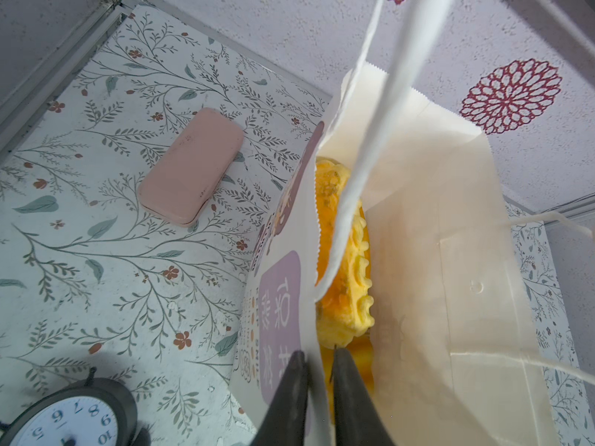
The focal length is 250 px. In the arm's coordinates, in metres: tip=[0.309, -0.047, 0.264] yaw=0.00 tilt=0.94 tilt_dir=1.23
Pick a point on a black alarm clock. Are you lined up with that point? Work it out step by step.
Black alarm clock: pixel (87, 414)
Spot straight below the gripper: (239, 345)
Gap right in the picture: about -0.120 m
Gap up in the picture: about -0.051 m
Picture right, in the arm's axes = (cos(yaw), sin(yaw)) = (cos(0.00), sin(0.00)) = (1.000, 0.000)
Picture up, in the arm's axes = (-sin(yaw), cos(yaw)) = (0.000, 1.000)
Move = gap right * picture right + gap up * picture up = -0.120 * (1.000, 0.000) + (-0.051) * (0.000, 1.000) = (-0.120, -0.051) m
New position = tip + move = (0.309, -0.047) + (-0.120, -0.051) = (0.189, -0.098) m
Distance to move = sqrt((-0.120)^2 + (-0.051)^2) = 0.130 m
Lined up (within 0.02 m)? 0.130 >= 0.02, so no
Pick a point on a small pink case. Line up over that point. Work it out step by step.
Small pink case: pixel (177, 188)
Spot straight below the gripper: (239, 345)
Gap right in the picture: about -0.093 m
Gap up in the picture: about 0.170 m
Picture right, in the arm's axes = (cos(yaw), sin(yaw)) = (cos(0.00), sin(0.00)) = (1.000, 0.000)
Picture up, in the arm's axes = (-sin(yaw), cos(yaw)) = (0.000, 1.000)
Move = gap right * picture right + gap up * picture up = -0.093 * (1.000, 0.000) + 0.170 * (0.000, 1.000) = (-0.093, 0.170) m
New position = tip + move = (0.309, -0.047) + (-0.093, 0.170) = (0.216, 0.123) m
Distance to move = sqrt((-0.093)^2 + 0.170^2) = 0.194 m
Lined up before moving (within 0.02 m)? 0.194 >= 0.02, so no
